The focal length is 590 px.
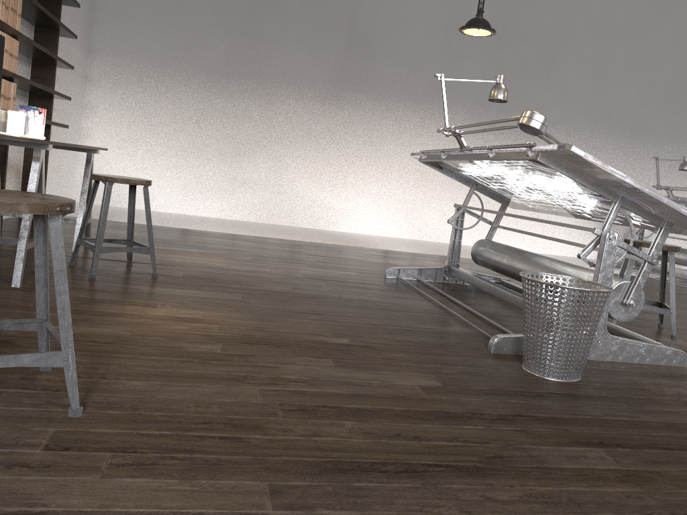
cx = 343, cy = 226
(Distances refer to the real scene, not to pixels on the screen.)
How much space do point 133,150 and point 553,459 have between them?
636cm

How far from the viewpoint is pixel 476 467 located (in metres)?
1.46

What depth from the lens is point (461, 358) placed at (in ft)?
7.91

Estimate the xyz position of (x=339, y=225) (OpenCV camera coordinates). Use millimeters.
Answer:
(-55, -10, 7531)

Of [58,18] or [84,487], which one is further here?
[58,18]

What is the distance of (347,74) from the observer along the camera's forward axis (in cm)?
735

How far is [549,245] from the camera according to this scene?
8.13m

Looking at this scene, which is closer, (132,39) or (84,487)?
(84,487)

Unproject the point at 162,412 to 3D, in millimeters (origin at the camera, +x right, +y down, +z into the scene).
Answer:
(-470, 484, 1544)

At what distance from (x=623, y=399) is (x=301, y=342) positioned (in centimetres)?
120

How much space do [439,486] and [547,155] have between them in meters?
1.67

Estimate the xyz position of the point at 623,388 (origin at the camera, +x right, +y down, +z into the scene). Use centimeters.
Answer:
(107, 62, 228)

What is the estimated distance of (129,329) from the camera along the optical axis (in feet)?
7.28

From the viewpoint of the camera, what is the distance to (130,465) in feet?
4.15

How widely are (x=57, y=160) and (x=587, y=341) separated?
18.1 feet

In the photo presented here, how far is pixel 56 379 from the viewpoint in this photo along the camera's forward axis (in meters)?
1.67

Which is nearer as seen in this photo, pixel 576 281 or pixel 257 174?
pixel 576 281

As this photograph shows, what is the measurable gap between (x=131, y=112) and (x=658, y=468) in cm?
657

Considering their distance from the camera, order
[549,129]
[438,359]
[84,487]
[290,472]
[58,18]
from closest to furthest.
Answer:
[84,487] → [290,472] → [438,359] → [58,18] → [549,129]

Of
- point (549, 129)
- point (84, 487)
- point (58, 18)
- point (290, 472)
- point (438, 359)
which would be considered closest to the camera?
point (84, 487)

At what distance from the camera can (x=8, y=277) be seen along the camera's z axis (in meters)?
2.81

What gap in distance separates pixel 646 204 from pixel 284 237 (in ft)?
13.0

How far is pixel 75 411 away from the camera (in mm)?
1454
